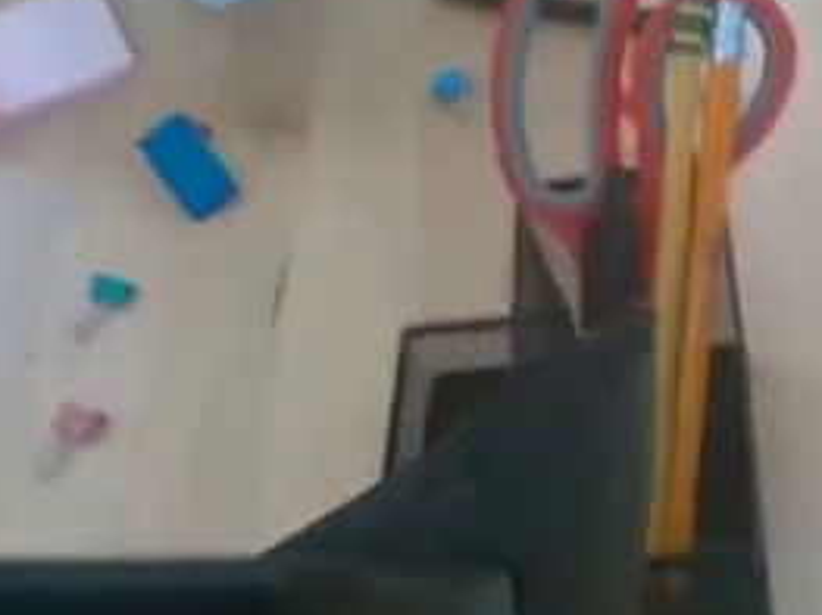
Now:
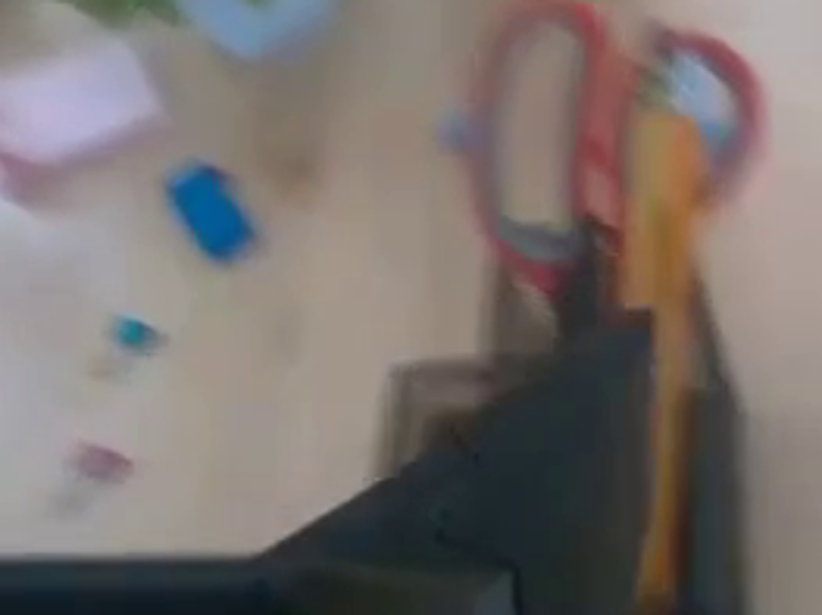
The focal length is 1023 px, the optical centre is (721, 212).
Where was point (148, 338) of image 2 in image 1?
[129, 296]
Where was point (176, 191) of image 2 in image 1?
[149, 144]
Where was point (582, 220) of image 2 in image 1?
[613, 172]
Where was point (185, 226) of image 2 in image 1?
[161, 180]
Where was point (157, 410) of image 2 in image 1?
[141, 370]
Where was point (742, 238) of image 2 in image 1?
[745, 198]
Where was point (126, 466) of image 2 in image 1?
[111, 427]
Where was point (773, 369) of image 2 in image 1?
[781, 329]
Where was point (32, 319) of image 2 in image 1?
[2, 277]
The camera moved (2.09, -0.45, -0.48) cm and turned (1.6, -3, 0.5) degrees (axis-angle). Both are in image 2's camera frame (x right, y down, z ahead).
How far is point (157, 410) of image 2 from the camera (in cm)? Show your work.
Match in image 1: (141, 370)
Lens distortion: small
Corrected for the turn = (141, 370) rotated by (-1.6, 3, -0.5) degrees = (209, 399)
Parallax in x = 209 - 157 = 52 px
Pixels from centre = 209 - 721 = -512 px
Depth = (focal length · move right - pixels from centre · move ahead) / parallax = (1023 · 2.09 - (-512) · (-0.48)) / 52 = (2138.07 - 245.76) / 52 = 1892.31 / 52 = 36.4 cm
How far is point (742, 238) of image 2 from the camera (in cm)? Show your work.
Match in image 1: (745, 198)
Lens distortion: small
Corrected for the turn = (745, 198) rotated by (-1.6, 3, -0.5) degrees = (799, 226)
Parallax in x = 799 - 742 = 57 px
Pixels from centre = 799 - 721 = 78 px
Depth = (focal length · move right - pixels from centre · move ahead) / parallax = (1023 · 2.09 - 78 · (-0.48)) / 57 = (2138.07 - (-37.44)) / 57 = 2175.51 / 57 = 38.2 cm
